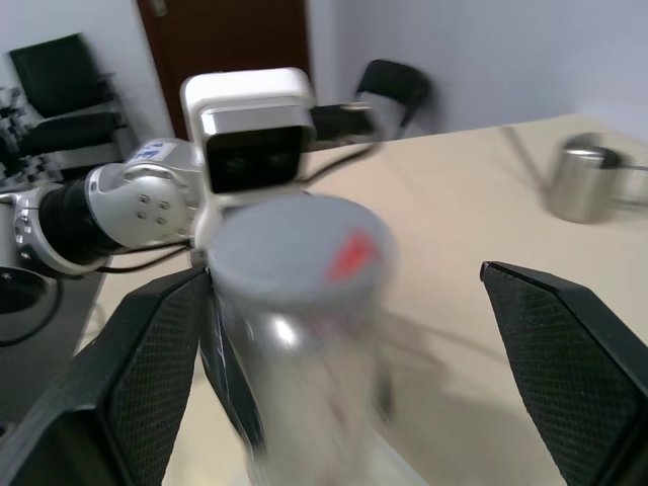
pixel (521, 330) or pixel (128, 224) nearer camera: pixel (521, 330)
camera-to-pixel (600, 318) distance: 67 mm
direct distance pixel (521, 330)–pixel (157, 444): 74 mm
